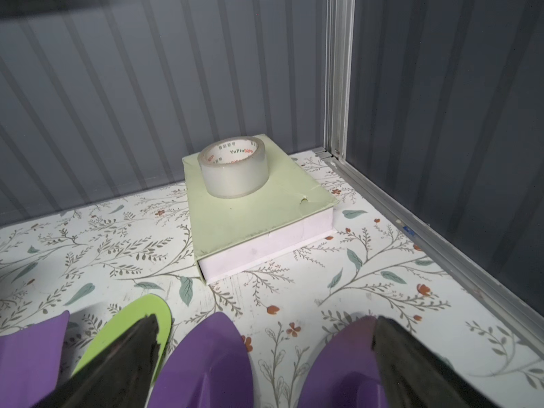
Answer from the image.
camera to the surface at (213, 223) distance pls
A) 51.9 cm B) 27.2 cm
B) 27.2 cm

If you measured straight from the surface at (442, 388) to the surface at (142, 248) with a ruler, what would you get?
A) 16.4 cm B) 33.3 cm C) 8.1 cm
B) 33.3 cm

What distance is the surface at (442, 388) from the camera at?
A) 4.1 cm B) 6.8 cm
B) 6.8 cm

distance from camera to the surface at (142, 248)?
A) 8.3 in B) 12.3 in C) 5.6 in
B) 12.3 in

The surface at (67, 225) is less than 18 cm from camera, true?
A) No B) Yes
A) No

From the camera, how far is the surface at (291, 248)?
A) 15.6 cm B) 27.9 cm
B) 27.9 cm

